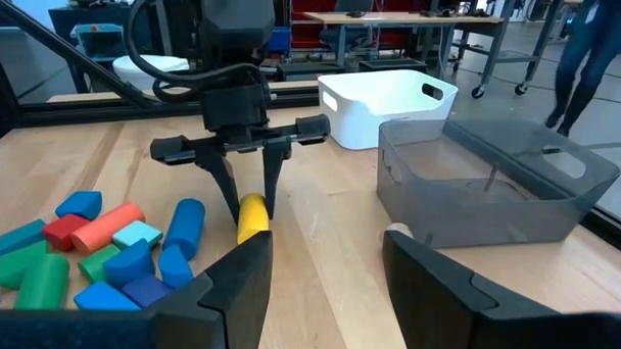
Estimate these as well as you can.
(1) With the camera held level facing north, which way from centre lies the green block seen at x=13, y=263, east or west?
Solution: west
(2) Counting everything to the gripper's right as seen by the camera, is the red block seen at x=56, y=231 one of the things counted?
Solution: no
